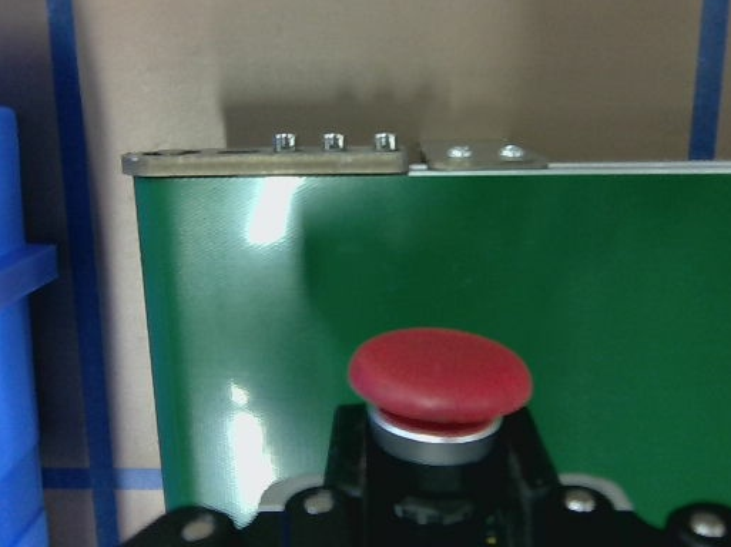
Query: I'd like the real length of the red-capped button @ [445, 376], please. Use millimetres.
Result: approximately 41 millimetres
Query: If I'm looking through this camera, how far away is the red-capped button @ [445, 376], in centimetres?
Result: approximately 14.3 centimetres
